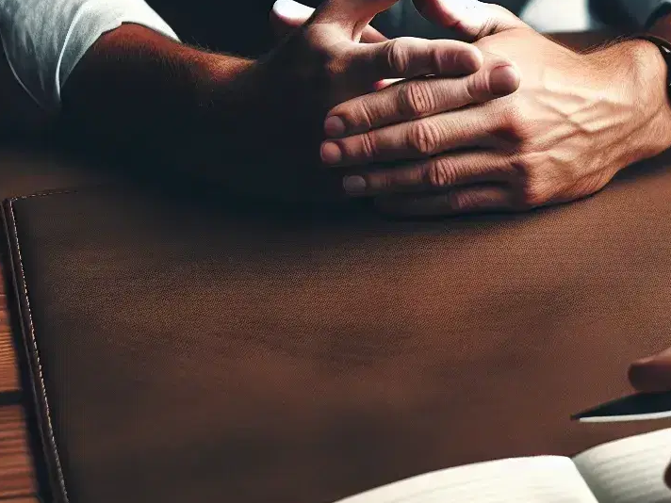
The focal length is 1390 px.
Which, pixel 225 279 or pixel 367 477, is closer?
pixel 367 477

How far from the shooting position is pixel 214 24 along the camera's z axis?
147cm

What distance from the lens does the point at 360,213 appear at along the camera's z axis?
90 centimetres

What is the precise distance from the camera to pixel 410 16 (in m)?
1.41

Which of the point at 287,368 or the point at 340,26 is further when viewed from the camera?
the point at 340,26

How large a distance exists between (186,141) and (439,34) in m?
0.50

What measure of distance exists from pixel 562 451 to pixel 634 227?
0.25 meters

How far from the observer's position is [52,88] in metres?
1.03

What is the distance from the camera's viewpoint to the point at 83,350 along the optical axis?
75 centimetres

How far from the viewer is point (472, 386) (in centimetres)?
70

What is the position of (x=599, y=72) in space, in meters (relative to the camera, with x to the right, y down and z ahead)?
(0.19, -0.13, 0.99)

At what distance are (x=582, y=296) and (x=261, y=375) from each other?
0.19m

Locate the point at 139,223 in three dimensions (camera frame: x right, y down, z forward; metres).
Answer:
(-0.12, -0.02, 0.89)

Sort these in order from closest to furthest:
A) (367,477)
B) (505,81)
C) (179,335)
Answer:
(367,477) → (179,335) → (505,81)

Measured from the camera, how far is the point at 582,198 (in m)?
0.91

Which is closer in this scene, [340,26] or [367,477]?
[367,477]

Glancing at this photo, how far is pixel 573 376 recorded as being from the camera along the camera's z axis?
70 cm

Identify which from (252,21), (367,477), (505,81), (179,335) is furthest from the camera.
(252,21)

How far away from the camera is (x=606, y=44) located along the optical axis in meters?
1.06

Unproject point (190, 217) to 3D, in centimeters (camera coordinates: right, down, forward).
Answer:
(-9, -2, 90)

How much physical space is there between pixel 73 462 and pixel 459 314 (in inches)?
8.7

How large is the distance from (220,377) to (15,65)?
41 cm

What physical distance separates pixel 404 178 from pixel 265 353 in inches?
7.5
